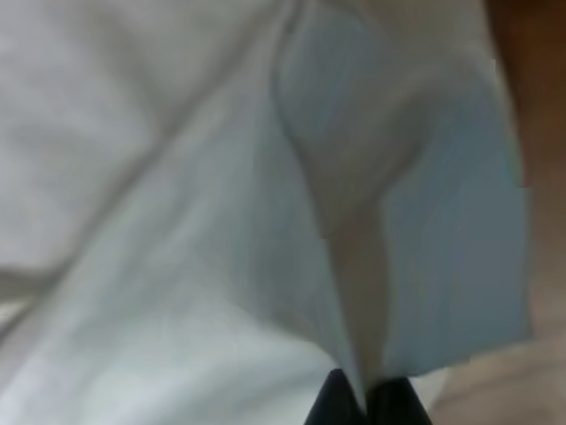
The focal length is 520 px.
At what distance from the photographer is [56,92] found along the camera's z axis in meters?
0.245

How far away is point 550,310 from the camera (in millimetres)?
189

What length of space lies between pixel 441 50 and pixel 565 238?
0.270 ft

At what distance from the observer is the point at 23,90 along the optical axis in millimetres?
251

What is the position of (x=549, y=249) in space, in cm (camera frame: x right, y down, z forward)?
(10.0, 1.4, 18.3)

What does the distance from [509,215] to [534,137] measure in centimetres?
3.1

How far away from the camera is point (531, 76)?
0.168 metres

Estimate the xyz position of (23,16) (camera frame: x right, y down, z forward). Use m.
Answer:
(-0.108, -0.082, 0.238)

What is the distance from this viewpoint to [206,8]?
20.5 cm

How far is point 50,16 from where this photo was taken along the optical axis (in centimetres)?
23.3

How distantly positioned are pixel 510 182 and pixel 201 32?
13.1 cm

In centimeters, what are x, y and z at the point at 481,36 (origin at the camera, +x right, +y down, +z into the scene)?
(6.8, -6.1, 17.0)

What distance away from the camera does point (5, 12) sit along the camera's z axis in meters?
0.240

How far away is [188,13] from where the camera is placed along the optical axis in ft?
0.684

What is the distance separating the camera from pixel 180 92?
0.222 meters
